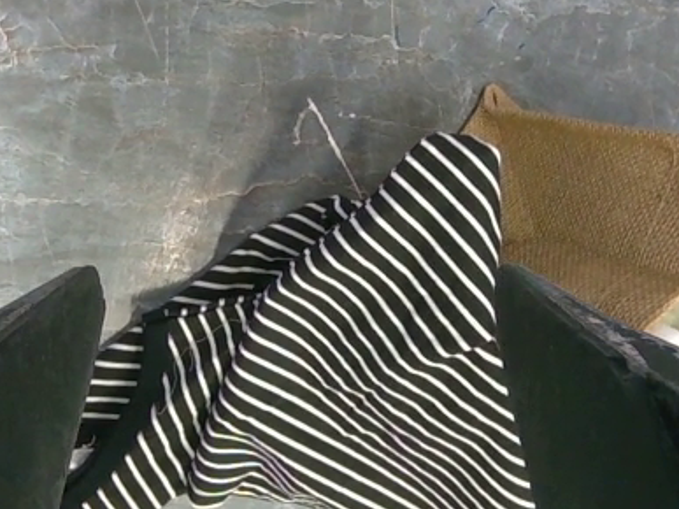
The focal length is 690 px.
- Which is nearer in depth, the surface at (x=504, y=79) or the surface at (x=346, y=413)?
= surface at (x=346, y=413)
- I want to know how far the surface at (x=341, y=81) is from the camera. I need it in centimeters. Leave out the unit.
= 35.7
- Could you estimate how far the surface at (x=235, y=65) is from the camera in centimeters? Leave out the unit.
= 32.8
- The surface at (x=218, y=457) — depth in centimeters? Leave out the unit.
= 35.7
- How much distance separates the camera from the surface at (x=55, y=313) in centimeters? Leave out the unit.
= 11.8
- Give the depth of the surface at (x=669, y=143) relative to the camera. I need it in centimeters. Leave out the unit.
= 29.7
- From the surface at (x=341, y=81), how far is the surface at (x=235, y=65) in centimeters? Leave out the unit.
= 5.9
